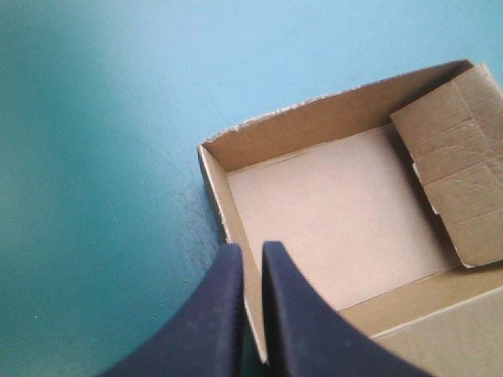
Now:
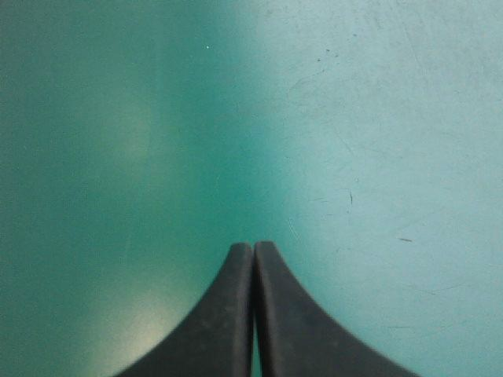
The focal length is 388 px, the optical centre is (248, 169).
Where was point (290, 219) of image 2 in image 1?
out of view
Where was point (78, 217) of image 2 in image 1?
out of view
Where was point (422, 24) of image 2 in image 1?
hidden
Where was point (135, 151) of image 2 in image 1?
out of view
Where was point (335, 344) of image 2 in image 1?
on the gripper
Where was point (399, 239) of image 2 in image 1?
out of view
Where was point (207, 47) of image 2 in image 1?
[35, 318]
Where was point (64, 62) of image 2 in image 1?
out of view
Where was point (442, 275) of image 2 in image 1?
out of view
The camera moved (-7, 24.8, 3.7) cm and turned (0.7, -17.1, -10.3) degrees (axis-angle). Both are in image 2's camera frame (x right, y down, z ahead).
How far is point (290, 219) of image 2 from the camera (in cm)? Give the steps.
Match in image 1: out of view, so can't triangulate
Depth by eye ≈ 32.0 cm
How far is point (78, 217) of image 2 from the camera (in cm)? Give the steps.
Match in image 1: out of view, so can't triangulate
Depth by eye ≈ 35.6 cm
